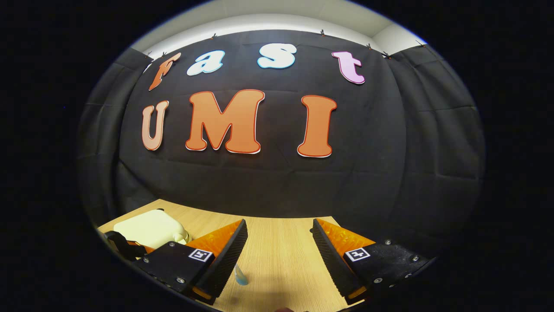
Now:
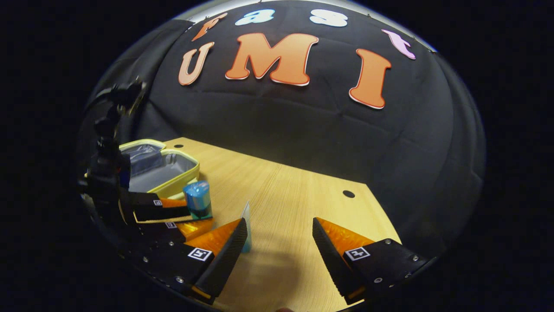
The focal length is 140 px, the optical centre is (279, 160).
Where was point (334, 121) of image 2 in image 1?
[288, 177]
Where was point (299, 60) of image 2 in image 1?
[249, 125]
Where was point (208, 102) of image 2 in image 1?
[176, 169]
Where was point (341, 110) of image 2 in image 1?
[292, 168]
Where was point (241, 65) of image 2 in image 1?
[198, 134]
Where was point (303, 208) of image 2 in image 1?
[277, 250]
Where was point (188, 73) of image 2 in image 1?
[151, 136]
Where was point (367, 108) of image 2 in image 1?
[316, 159]
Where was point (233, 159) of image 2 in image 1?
[212, 220]
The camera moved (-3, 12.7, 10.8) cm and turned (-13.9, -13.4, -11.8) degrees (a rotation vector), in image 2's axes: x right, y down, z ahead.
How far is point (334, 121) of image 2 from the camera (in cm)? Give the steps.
Match in image 1: (288, 177)
Lens distortion: too large to triangulate
Estimated depth ≈ 47.3 cm
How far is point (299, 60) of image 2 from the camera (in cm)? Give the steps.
Match in image 1: (249, 125)
Lens distortion: too large to triangulate
Estimated depth ≈ 38.8 cm
